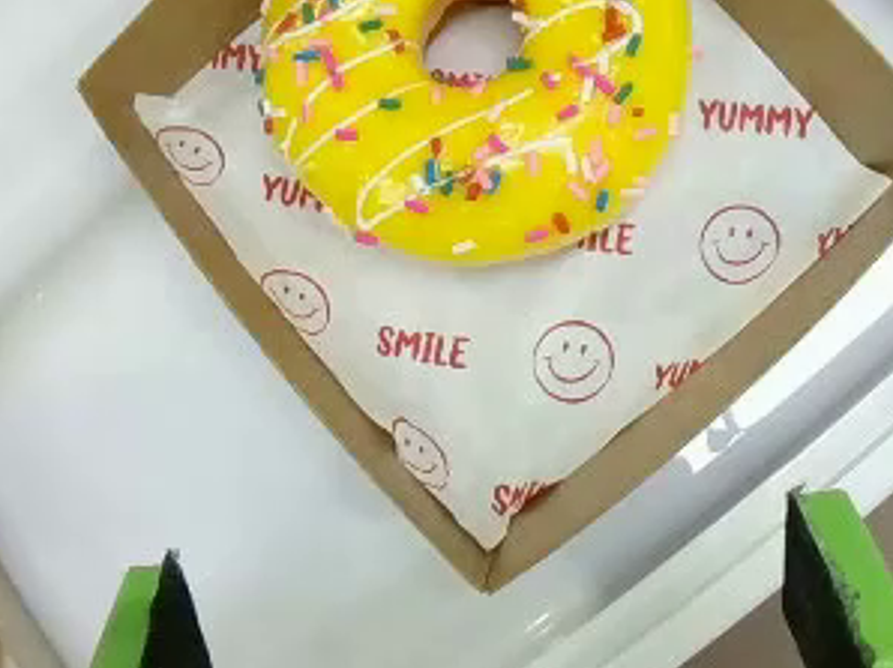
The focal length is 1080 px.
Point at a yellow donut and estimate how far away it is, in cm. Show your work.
Pixel: (495, 172)
Endpoints: (265, 49), (687, 49)
Size in pixels = 687 - 265 = 422 px
Actual size ≈ 8.7 cm
Depth = focal length · actual size / size in pixels = 1080 · 8.7 / 422 = 22.3 cm
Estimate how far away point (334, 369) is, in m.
0.236
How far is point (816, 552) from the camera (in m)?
0.118
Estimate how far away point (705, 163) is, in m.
0.230
